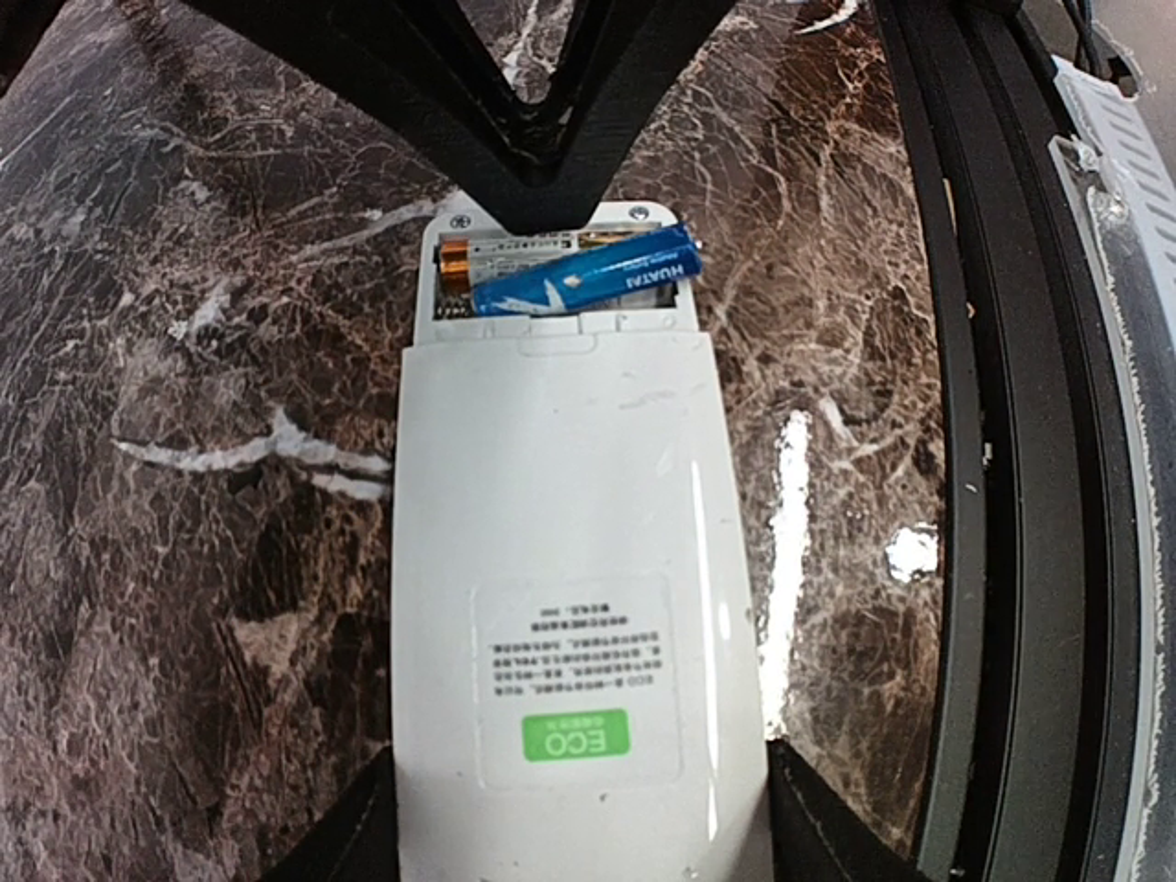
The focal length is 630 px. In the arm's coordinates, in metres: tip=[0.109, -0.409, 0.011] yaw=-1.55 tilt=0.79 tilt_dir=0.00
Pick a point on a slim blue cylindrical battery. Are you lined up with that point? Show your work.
Slim blue cylindrical battery: pixel (655, 258)
Spot straight below the gripper: (587, 777)
Error right in the image ≈ 0.013 m
Error up in the image ≈ 0.086 m
Image right, in the arm's axes = (cos(yaw), sin(yaw)) = (cos(-1.55), sin(-1.55)) = (0.021, -1.000)
Image up, in the arm's axes = (-sin(yaw), cos(yaw)) = (1.000, 0.021)
Move = error right × image right + error up × image up = 0.013 × (0.021, -1.000) + 0.086 × (1.000, 0.021) = (0.086, -0.011) m
New position = tip + move = (0.109, -0.409) + (0.086, -0.011) = (0.195, -0.420) m
Length of the move = √(0.086² + (-0.011)²) = 0.087 m
Lined up (within 0.02 m)? 0.087 ≥ 0.02, so no
